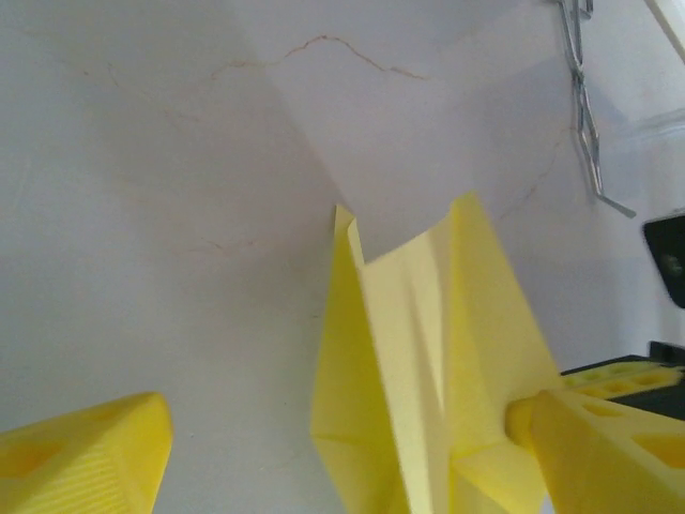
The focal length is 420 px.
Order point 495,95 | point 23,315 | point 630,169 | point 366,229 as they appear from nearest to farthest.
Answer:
point 23,315 → point 366,229 → point 495,95 → point 630,169

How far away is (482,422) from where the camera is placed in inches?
6.50

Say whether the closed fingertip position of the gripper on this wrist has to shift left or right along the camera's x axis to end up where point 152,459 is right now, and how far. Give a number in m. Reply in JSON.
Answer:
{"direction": "left", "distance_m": 0.041}

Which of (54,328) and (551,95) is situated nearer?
(54,328)

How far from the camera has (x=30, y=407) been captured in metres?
0.122

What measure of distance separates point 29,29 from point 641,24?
23.11 inches

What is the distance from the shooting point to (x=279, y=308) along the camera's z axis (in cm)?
17.4

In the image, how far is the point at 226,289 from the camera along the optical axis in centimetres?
16.0

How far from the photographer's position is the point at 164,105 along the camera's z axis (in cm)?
15.0

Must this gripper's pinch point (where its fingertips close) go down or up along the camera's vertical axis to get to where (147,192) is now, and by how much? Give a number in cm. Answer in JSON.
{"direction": "up", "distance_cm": 5.7}

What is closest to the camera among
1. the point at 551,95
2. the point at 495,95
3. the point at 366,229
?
the point at 366,229

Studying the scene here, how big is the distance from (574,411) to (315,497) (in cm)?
13.6

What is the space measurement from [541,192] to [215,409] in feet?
0.880

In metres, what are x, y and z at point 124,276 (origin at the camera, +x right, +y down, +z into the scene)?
(-0.073, 0.007, 0.139)

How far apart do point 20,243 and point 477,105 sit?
0.819 feet

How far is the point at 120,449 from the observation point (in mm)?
75

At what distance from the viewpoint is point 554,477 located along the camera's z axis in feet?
0.277

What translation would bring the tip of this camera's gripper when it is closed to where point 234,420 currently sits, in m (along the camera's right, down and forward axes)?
(-0.043, 0.027, 0.066)

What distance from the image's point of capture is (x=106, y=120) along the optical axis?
0.455 ft

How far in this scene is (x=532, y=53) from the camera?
31.5 cm

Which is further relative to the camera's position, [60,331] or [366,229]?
[366,229]

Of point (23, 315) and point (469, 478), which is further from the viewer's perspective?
point (469, 478)

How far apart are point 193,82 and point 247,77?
24 millimetres

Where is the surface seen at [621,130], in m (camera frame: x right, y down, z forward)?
(0.277, -0.126, 0.415)

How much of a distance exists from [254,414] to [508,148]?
0.235 m

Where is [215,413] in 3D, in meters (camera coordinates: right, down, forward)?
(-0.047, 0.058, 0.155)

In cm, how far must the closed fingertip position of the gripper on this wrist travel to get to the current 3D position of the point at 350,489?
10.3
